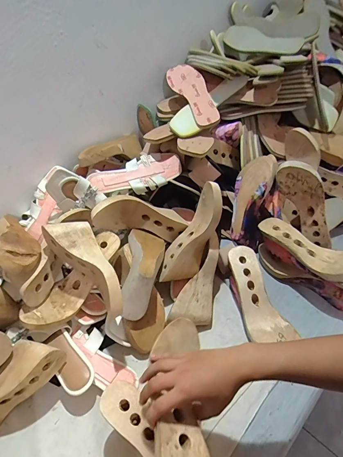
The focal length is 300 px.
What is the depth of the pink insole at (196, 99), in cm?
77.5
